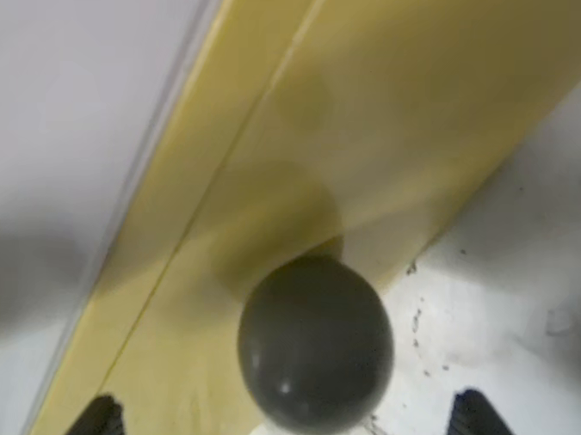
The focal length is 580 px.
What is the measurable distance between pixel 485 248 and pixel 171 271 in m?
0.06

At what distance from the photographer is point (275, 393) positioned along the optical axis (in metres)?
0.10

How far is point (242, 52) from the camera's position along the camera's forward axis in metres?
0.06

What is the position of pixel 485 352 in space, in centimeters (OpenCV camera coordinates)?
(3.8, 2.4, 12.1)

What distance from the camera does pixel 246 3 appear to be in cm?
5.8

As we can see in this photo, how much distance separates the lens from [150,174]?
0.08 metres

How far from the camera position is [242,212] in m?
0.09

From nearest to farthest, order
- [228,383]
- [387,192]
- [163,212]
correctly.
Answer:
[163,212] < [387,192] < [228,383]

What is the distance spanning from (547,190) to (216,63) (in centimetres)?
7.2

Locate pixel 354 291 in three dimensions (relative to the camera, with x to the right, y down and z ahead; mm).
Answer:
(11, 11, 104)

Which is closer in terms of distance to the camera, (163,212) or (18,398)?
(163,212)

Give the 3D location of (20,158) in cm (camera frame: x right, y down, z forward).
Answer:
(-3.1, -0.7, 6.6)

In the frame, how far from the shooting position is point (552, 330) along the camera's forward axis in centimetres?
11.0

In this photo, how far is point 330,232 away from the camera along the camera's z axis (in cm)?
10.8

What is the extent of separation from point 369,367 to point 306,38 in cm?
5.8

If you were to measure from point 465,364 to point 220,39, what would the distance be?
90 millimetres

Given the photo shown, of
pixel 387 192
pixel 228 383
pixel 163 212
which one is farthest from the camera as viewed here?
pixel 228 383

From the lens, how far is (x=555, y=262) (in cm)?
10.8

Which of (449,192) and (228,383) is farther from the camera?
(228,383)

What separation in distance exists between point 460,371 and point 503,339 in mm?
13

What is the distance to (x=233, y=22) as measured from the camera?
0.195 feet

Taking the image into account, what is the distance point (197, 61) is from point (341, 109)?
24 millimetres
